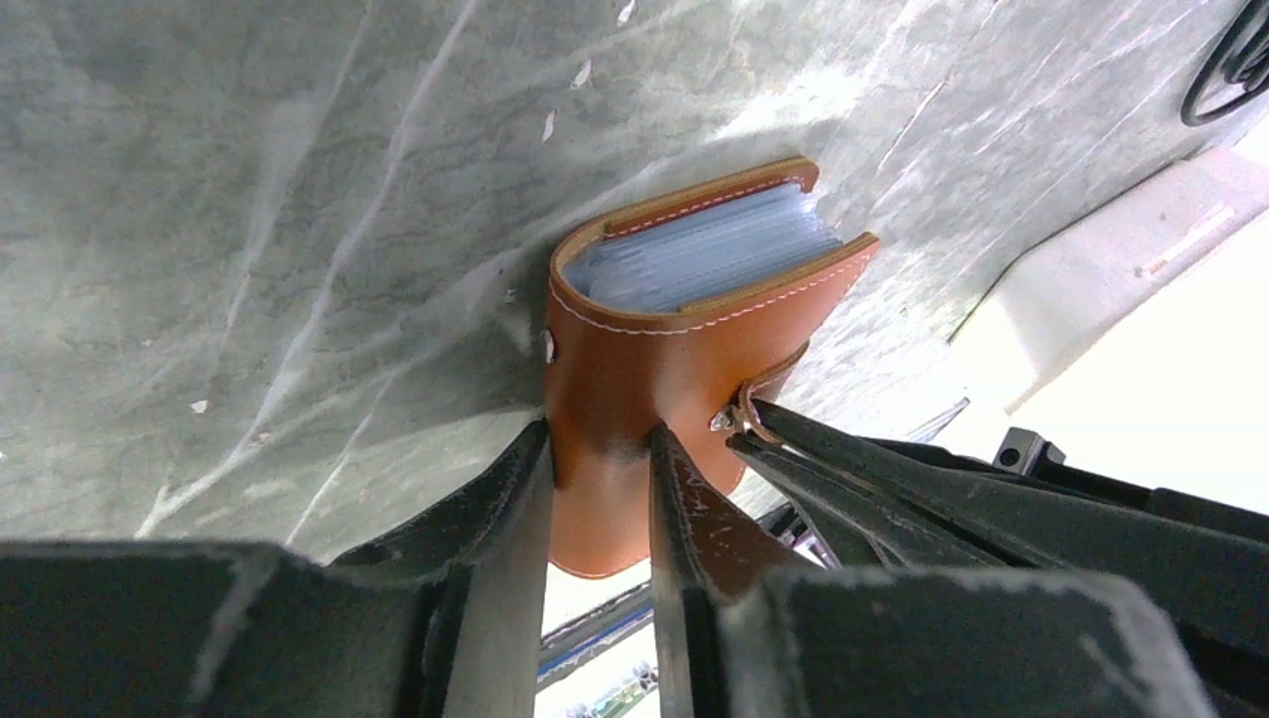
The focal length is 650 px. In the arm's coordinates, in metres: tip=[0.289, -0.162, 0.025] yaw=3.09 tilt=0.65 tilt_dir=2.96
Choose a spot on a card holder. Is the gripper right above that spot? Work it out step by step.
Card holder: at (674, 322)
Going straight down, the gripper lands at: (606, 438)
Offset right in the image ≈ 0.009 m
Offset up in the image ≈ 0.047 m
Image right, in the arm's axes = (cos(yaw), sin(yaw)) = (cos(3.09), sin(3.09)) = (-0.999, 0.052)
Image up, in the arm's axes = (-sin(yaw), cos(yaw)) = (-0.052, -0.999)
Move = offset right * image right + offset up * image up = 0.009 * (-0.999, 0.052) + 0.047 * (-0.052, -0.999) = (-0.011, -0.046) m
New position = tip + move = (0.289, -0.162) + (-0.011, -0.046) = (0.278, -0.208) m
Distance to move = sqrt((-0.011)^2 + (-0.046)^2) = 0.047 m
Lined up (within 0.02 m)? 0.047 >= 0.02, so no
